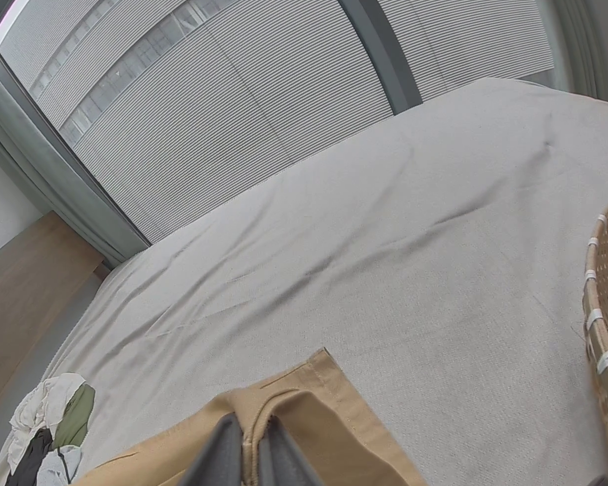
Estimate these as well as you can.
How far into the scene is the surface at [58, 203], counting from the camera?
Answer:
In camera coordinates, the surface at [58, 203] has a depth of 87.5 cm.
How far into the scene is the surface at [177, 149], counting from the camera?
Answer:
In camera coordinates, the surface at [177, 149] has a depth of 100.5 cm.
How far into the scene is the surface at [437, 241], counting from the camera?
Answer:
In camera coordinates, the surface at [437, 241] has a depth of 32.8 cm.
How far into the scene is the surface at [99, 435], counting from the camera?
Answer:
In camera coordinates, the surface at [99, 435] has a depth of 27.1 cm.
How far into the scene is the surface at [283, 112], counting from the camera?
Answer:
In camera coordinates, the surface at [283, 112] has a depth of 99.8 cm.
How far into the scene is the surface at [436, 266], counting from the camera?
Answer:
In camera coordinates, the surface at [436, 266] has a depth of 29.8 cm.
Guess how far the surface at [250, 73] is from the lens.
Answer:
The surface at [250, 73] has a depth from the camera of 90.9 cm.
